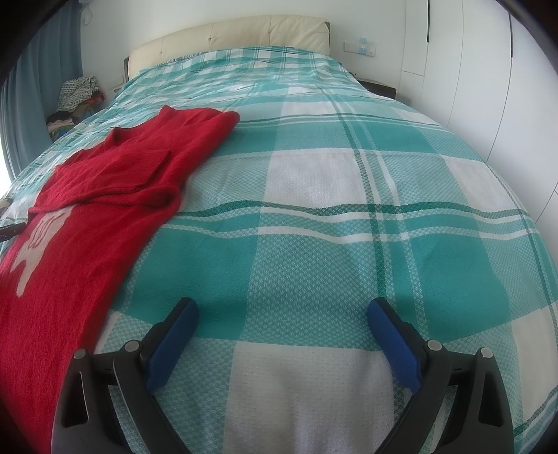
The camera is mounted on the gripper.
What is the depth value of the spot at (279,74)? roughly 77.8 cm
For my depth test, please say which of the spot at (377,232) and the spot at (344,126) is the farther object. the spot at (344,126)
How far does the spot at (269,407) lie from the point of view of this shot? roughly 6.8 cm
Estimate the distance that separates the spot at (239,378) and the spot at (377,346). roughly 6.5 cm
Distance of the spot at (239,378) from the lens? roughly 7.8 cm
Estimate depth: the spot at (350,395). roughly 6.9 cm
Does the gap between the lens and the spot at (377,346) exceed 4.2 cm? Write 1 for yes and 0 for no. 1
